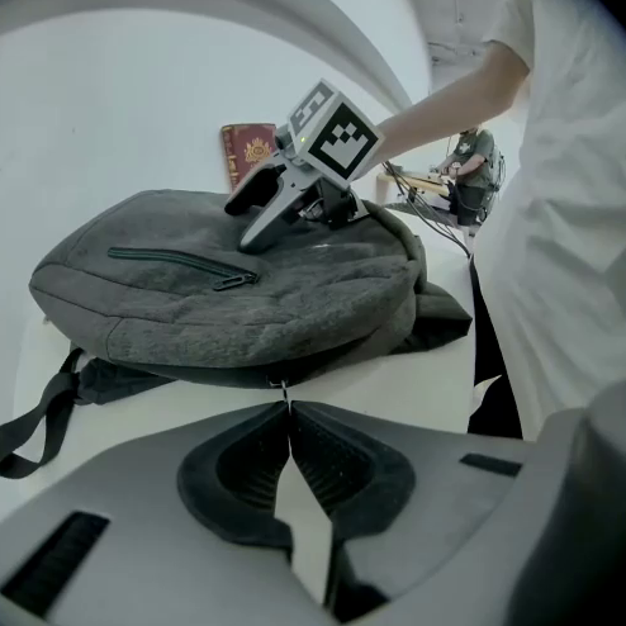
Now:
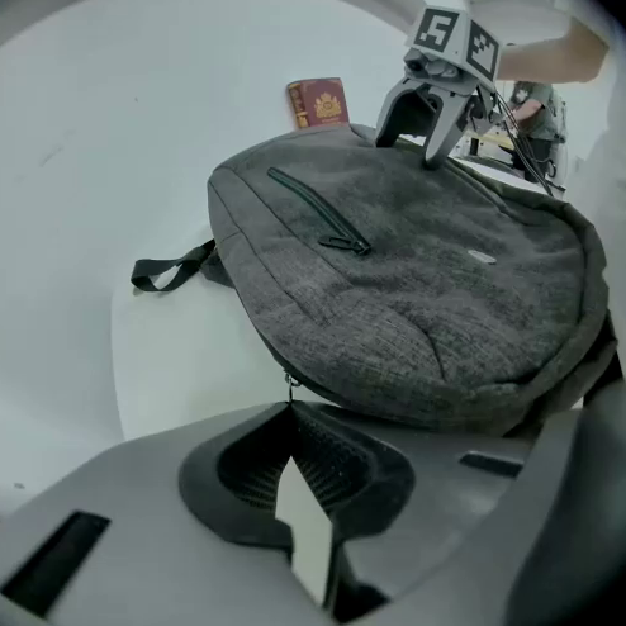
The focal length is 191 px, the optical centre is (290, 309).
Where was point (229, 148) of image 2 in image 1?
[153, 186]
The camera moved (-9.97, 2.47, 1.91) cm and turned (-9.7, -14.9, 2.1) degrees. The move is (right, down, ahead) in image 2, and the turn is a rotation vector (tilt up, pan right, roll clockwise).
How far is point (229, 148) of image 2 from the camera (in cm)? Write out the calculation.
Same point in image 1: (153, 186)
Lens distortion: too large to triangulate
Depth by eye ≈ 34.0 cm
